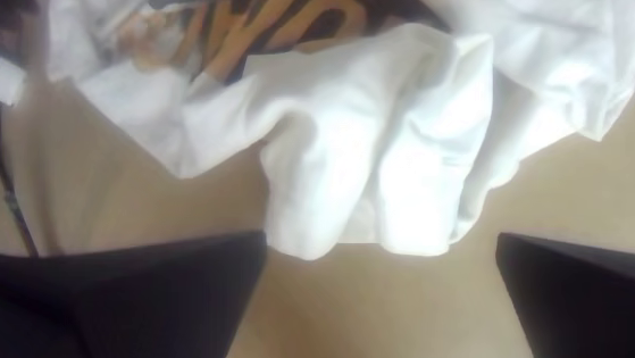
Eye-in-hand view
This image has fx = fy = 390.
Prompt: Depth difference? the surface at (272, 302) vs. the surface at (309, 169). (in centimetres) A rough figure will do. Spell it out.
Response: Six centimetres.

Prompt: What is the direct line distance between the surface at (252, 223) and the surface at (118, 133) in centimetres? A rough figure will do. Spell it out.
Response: Seventeen centimetres.

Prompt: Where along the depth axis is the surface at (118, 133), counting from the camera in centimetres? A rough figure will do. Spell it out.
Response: Thirty-two centimetres.

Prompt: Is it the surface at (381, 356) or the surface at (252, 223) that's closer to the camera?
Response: The surface at (381, 356).

